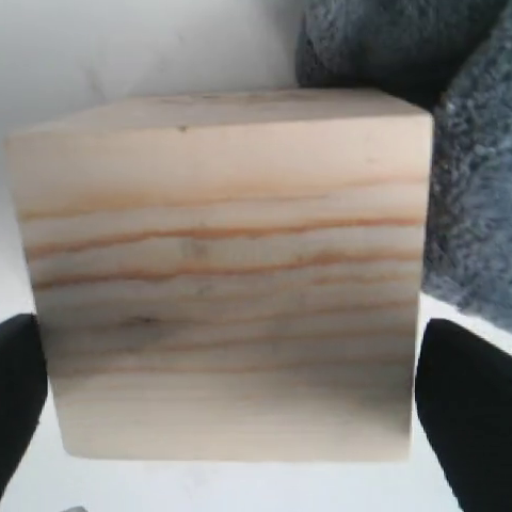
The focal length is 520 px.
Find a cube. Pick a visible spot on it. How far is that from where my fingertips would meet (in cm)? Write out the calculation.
Where the fingertips would meet: at (233, 381), depth: about 12.0 cm
Cube: at (227, 267), depth: about 10.3 cm
Forward = object depth - fingertip depth = 10.3 - 12.0 = -1.7 cm
Right of the fingertips: about -0.1 cm
Down from the fingertips: about -2.7 cm
Total distance = sqrt(forward^2 + right^2 + down^2) = sqrt((-1.7)^2 + (-0.1)^2 + (-2.7)^2) = 3.2 cm
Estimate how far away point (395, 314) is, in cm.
10.3
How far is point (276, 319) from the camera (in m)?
0.106
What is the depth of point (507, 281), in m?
0.116
